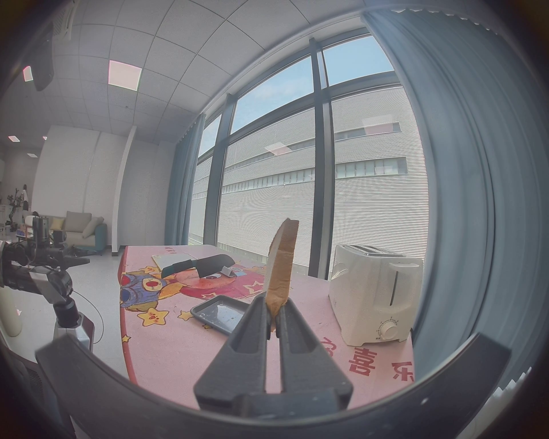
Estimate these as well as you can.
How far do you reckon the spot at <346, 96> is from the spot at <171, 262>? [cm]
About 145.8 centimeters apart.
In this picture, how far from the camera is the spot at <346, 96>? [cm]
About 80.5 centimeters.
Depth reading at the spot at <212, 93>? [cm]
I'd say 176.7 centimeters.
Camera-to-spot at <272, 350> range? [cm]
18.9 centimeters, roughly.
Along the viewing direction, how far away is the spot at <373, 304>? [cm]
It's 18.9 centimeters away.
